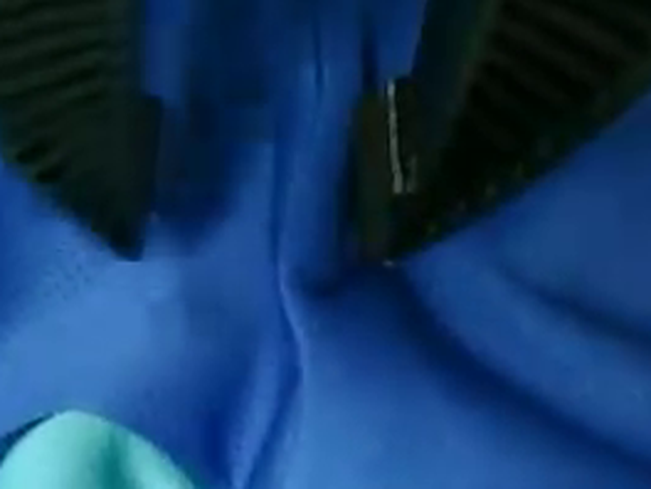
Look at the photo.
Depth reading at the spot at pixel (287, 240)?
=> 13.7 cm
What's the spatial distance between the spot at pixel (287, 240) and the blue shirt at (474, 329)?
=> 2.6 cm
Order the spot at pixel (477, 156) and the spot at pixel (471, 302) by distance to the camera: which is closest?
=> the spot at pixel (477, 156)
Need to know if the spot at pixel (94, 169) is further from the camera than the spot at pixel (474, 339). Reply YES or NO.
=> NO
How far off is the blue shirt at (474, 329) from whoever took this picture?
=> 14.1 cm
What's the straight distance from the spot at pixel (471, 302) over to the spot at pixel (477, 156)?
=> 3.1 cm
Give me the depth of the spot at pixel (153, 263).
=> 13.8 cm
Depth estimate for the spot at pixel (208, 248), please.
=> 13.9 cm
